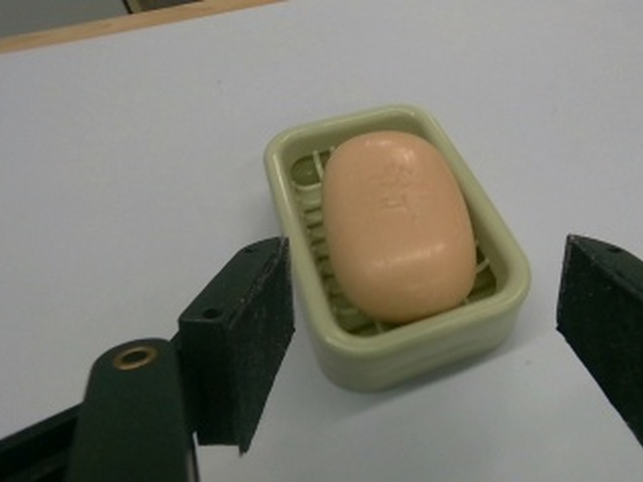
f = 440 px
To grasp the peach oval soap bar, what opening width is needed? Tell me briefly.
The peach oval soap bar is roughly 5.6 cm across.
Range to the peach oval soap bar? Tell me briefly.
The estimated depth of the peach oval soap bar from the camera is 16.0 cm.
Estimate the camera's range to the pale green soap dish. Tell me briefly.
The pale green soap dish appears at a camera distance of 14.8 cm.
